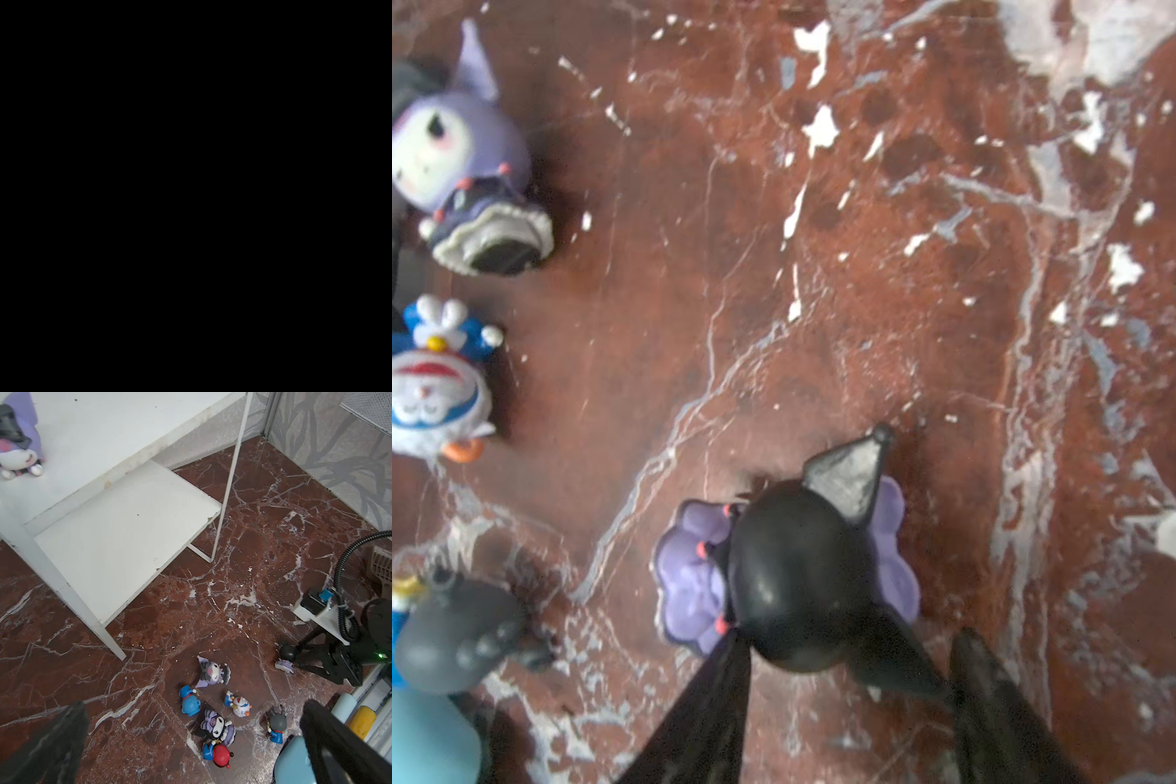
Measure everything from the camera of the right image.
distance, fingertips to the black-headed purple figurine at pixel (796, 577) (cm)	2.0
